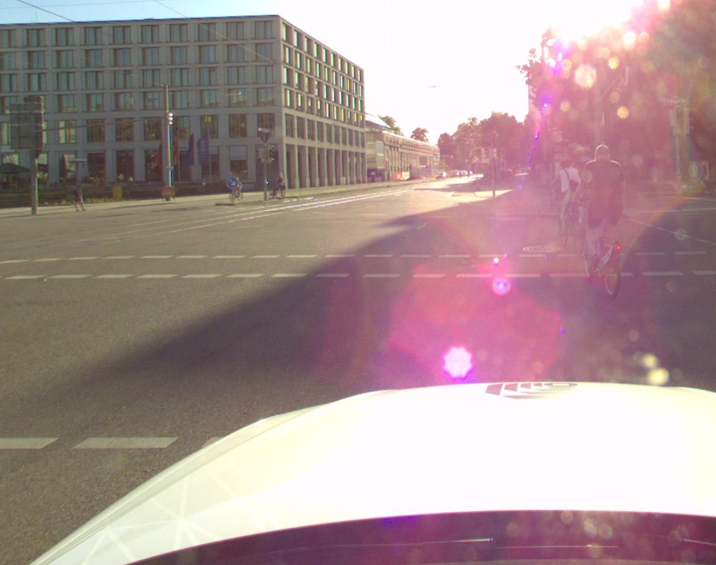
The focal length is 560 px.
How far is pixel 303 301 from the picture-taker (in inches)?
287

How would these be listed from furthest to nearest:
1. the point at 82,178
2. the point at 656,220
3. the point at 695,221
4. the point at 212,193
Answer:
the point at 82,178 → the point at 212,193 → the point at 656,220 → the point at 695,221

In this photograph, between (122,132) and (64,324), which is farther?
(122,132)

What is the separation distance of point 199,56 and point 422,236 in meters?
75.5

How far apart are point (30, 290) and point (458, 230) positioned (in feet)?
26.6

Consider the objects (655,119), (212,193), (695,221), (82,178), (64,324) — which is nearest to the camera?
(64,324)

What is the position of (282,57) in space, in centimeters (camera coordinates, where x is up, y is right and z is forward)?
(2918, -965, 7665)

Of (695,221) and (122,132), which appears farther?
(122,132)

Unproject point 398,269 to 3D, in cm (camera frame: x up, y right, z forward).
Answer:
(19, 69, 907)

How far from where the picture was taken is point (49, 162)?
87.5m

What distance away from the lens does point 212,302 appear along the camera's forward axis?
25.1ft

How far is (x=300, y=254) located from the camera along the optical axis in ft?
37.0

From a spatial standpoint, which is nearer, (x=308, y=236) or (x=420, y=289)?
(x=420, y=289)

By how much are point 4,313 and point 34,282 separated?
82.6 inches

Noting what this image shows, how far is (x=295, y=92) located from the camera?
266ft

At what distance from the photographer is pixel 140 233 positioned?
18.0 m

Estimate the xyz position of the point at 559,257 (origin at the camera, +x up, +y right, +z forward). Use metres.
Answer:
(0.33, 3.39, 9.20)

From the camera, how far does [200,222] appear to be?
68.9 feet

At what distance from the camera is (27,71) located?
283 ft

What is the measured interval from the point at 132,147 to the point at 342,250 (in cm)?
7963

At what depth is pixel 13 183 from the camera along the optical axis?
88.2 m

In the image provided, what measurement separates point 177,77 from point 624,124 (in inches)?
2579

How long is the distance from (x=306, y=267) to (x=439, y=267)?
2131 mm
